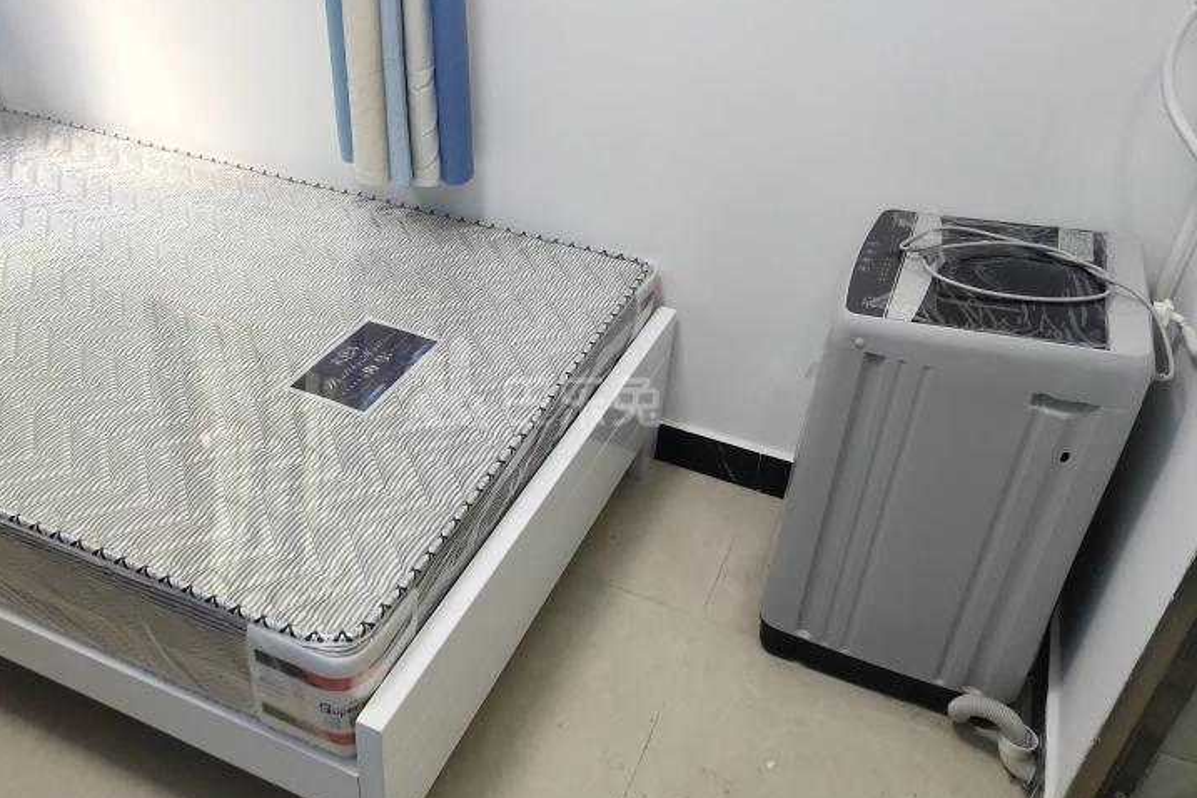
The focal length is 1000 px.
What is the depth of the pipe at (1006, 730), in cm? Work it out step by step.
Edges: (952, 698), (1036, 775)
True size ≈ 19.6 cm
Size in the image = √((1036 - 952)² + (775 - 698)²) = 114 px
Depth = focal length × true size / size in the image = 1000 × 19.6 / 114 = 171.9 cm
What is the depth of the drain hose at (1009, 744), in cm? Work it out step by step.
Edges: (953, 698), (1036, 774)
True size ≈ 19.5 cm
Size in the image = √((1036 - 953)² + (774 - 698)²) = 113 px
Depth = focal length × true size / size in the image = 1000 × 19.5 / 113 = 172.6 cm
